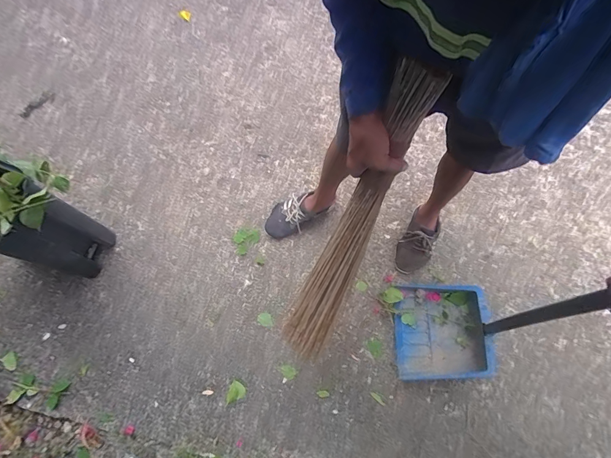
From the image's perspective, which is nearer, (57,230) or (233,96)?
(57,230)

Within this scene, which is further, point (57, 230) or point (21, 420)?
point (21, 420)

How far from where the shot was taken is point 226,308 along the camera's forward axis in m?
1.11

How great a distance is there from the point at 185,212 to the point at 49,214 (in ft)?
1.38

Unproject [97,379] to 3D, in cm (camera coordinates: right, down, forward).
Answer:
(-62.8, 45.4, 105.3)

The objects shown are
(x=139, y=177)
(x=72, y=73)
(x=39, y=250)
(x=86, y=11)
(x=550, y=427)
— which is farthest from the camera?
(x=86, y=11)

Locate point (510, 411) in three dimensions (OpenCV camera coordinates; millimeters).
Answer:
(591, 525, 1005)

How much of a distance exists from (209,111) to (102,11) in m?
0.91

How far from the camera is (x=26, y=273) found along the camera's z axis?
1.17m

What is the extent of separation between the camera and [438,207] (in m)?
1.02

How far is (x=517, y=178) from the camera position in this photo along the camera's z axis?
3.998 feet

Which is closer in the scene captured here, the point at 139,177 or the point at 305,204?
the point at 305,204

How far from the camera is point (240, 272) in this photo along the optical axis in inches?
45.09

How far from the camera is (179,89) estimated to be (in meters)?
1.46

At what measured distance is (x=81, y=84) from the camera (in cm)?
151.2

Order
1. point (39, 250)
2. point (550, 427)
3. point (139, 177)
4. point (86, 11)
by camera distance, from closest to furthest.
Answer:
point (39, 250) → point (550, 427) → point (139, 177) → point (86, 11)

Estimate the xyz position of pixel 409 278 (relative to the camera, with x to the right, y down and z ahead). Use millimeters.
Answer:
(335, 161, 1129)

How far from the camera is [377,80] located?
46.2 cm

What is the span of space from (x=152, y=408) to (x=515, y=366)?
42.62 inches

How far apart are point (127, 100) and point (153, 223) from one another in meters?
0.60

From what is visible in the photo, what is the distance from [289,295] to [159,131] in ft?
2.74

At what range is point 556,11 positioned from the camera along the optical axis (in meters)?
0.18

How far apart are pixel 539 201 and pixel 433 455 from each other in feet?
2.88
